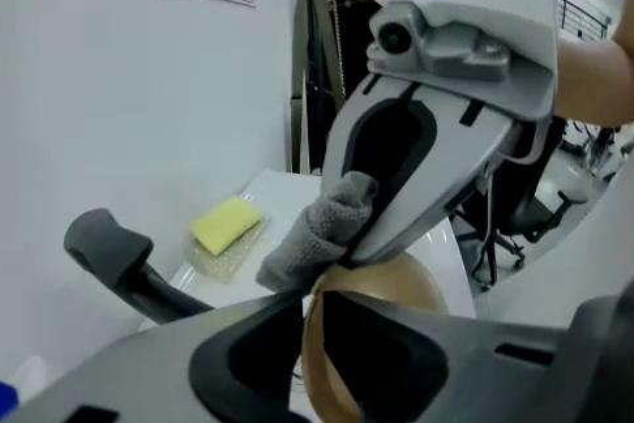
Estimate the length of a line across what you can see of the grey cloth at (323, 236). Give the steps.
Actual size ≈ 3.1 cm
Opposite edges: (299, 217), (344, 253)
Apparent size = √((344 − 299)² + (253 − 217)²) = 58 px
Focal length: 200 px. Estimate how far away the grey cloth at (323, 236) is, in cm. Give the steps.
Depth = focal length × actual size ÷ apparent size = 200 × 3.1 ÷ 58 = 10.7 cm
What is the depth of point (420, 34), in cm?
8.1
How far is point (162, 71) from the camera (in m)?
0.198
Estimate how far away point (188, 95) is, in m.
0.247
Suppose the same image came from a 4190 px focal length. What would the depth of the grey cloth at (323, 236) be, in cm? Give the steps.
Depth = focal length × actual size ÷ apparent size = 4190 × 3.1 ÷ 58 = 223.9 cm
